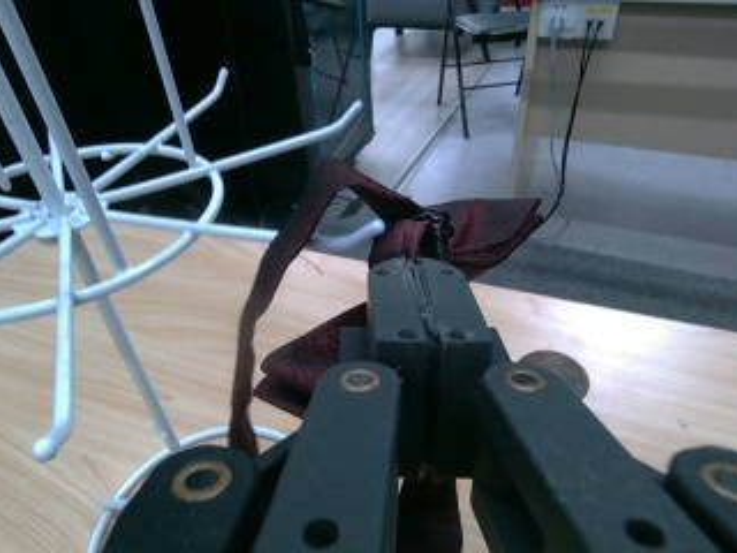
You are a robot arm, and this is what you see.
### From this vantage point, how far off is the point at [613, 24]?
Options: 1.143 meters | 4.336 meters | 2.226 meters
1.143 meters

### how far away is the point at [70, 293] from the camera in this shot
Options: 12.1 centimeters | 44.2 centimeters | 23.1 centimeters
12.1 centimeters

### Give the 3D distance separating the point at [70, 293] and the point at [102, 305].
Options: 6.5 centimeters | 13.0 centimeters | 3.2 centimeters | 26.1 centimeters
6.5 centimeters

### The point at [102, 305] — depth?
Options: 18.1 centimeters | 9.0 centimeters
18.1 centimeters

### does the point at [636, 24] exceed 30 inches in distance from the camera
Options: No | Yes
Yes

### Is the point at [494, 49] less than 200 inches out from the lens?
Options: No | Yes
Yes

